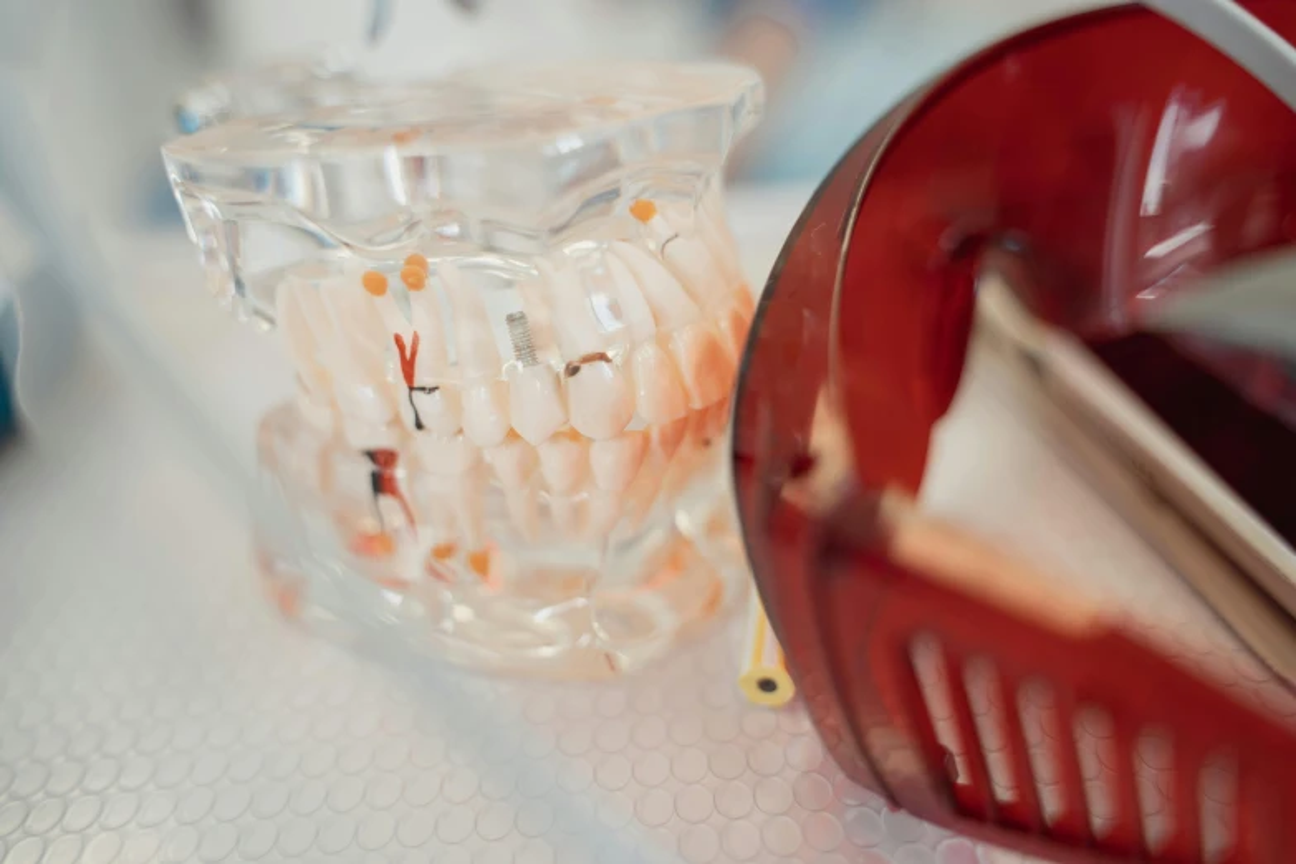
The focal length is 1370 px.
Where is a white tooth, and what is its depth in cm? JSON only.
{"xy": [477, 363], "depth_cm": 16.7}
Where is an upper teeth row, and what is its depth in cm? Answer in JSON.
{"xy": [553, 313], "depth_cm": 16.6}
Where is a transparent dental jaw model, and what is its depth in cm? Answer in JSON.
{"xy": [492, 353], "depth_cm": 16.7}
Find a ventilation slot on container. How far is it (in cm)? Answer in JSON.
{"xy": [949, 722], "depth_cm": 14.4}
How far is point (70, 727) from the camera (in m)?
0.176
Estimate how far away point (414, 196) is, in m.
0.162
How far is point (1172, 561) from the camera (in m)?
0.185
